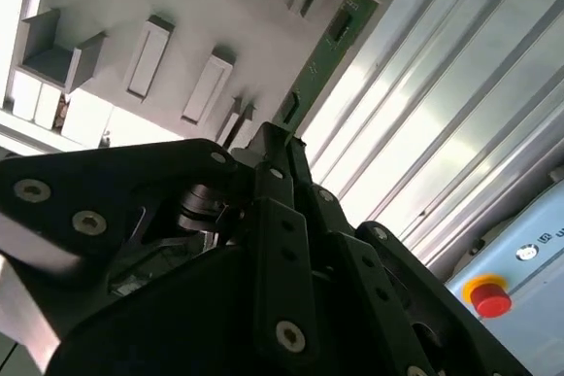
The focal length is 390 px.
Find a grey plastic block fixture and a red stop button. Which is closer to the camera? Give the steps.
Grey plastic block fixture: pixel (60, 67), depth: about 25.9 cm
Red stop button: pixel (491, 302), depth: about 31.9 cm
Compare the depths: 25.9 < 31.9
Closer: grey plastic block fixture
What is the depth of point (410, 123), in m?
0.30
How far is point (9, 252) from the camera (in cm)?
6.7
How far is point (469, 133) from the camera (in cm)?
30.4
